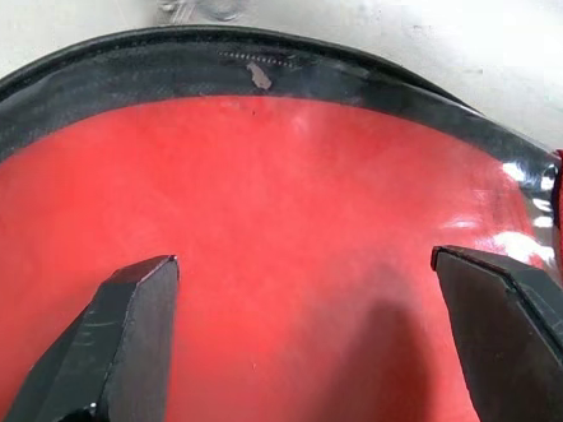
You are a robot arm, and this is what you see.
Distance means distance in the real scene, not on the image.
As the crow flies, point x=110, y=36 to point x=103, y=240 is 55 mm.
Along the camera's viewing axis, point x=414, y=314 is 116 mm out.
By my estimate, point x=153, y=245 is 113 mm from the camera.
Ranking point x=447, y=292 and point x=110, y=36 by depth, the farther comes out as point x=110, y=36.
Point x=153, y=245 lies at a distance from point x=238, y=126 of about 41 mm.
